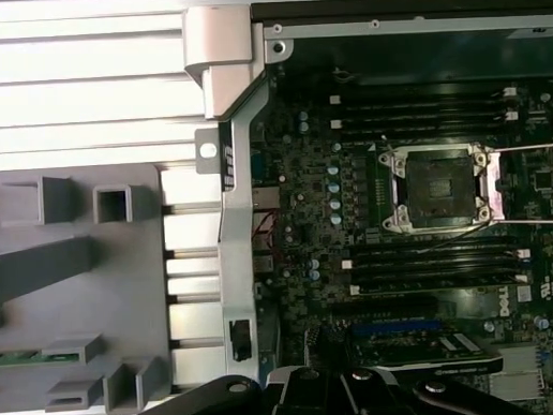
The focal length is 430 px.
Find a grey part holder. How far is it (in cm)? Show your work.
Location: (56, 192)
Edge pixels: (37, 179), (38, 224)
Size in the image = √((38 − 37)² + (224 − 179)²) = 45 px
Actual size ≈ 3.6 cm
Distance = focal length × actual size / size in the image = 430 × 3.6 / 45 = 34.4 cm
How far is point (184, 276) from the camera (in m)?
0.377
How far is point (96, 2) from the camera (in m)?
0.382
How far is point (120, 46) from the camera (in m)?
0.381
